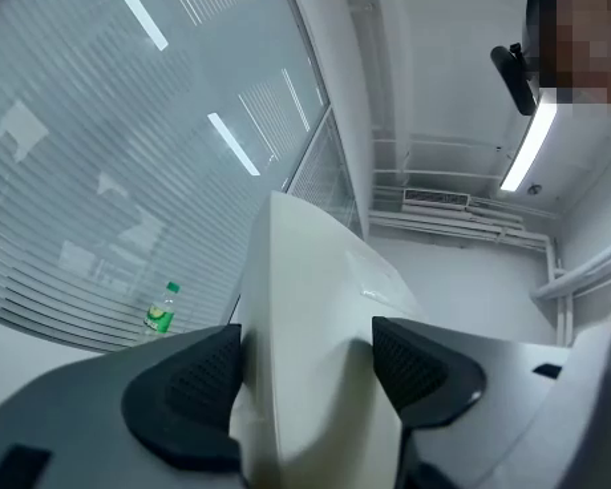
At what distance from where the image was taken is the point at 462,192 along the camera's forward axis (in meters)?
2.54

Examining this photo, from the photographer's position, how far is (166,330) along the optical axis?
42.1 cm

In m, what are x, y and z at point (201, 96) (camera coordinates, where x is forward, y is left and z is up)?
(0.444, 0.303, 0.419)

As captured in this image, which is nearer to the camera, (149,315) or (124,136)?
(124,136)

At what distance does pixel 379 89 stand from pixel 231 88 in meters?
2.15

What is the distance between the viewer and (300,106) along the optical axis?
2.953 ft

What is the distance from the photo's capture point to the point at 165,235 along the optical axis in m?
0.47

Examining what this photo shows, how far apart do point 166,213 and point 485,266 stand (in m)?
3.67

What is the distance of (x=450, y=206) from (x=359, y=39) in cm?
229.4

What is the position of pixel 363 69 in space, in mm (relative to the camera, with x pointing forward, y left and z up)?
(1704, -662, 1928)

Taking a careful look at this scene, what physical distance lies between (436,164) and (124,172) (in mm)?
3165

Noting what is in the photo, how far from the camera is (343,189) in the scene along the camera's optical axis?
5.694 feet

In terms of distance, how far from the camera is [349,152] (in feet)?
5.43

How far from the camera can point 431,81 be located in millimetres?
1465

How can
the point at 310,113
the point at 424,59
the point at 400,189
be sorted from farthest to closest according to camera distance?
the point at 400,189
the point at 424,59
the point at 310,113

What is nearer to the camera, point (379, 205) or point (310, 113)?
point (310, 113)

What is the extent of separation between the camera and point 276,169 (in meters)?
0.84

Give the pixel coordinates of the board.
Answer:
(308,328)
